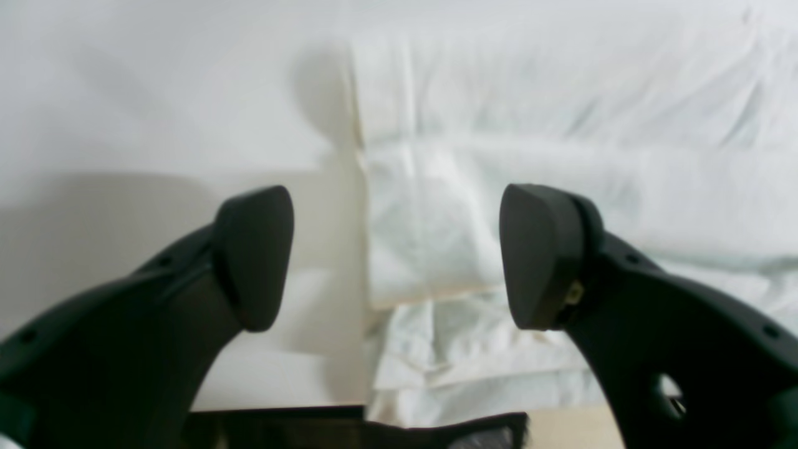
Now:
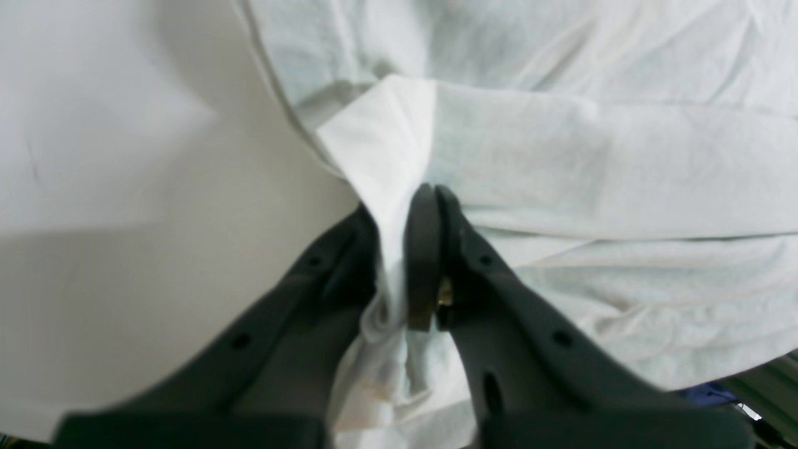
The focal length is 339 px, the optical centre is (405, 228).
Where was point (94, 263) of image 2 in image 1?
hidden
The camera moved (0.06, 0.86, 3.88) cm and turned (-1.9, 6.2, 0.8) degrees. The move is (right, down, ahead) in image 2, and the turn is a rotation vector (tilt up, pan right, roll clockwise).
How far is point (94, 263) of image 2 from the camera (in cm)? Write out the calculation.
Same point in image 1: hidden, so can't triangulate
Depth ≈ 10.9 cm
